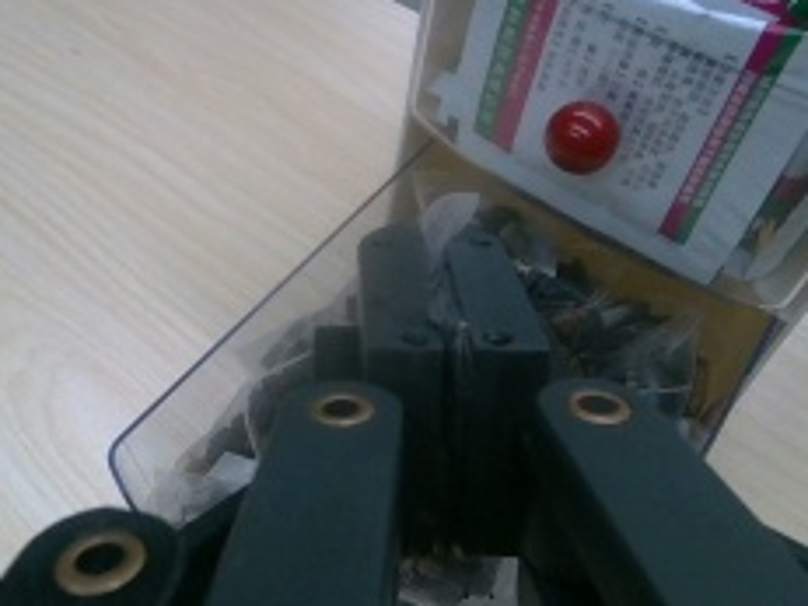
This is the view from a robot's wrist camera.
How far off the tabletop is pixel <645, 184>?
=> about 0.128 metres
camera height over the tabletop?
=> about 0.241 metres
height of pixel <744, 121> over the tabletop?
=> about 0.153 metres
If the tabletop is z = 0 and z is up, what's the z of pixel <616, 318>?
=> about 0.065 metres
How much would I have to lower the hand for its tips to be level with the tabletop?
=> about 0.158 metres
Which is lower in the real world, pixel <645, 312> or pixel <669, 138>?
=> pixel <645, 312>
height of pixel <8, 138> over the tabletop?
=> about 0.000 metres
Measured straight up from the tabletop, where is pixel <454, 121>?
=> about 0.115 metres
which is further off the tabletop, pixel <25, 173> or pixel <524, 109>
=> pixel <524, 109>
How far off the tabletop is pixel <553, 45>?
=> about 0.151 metres
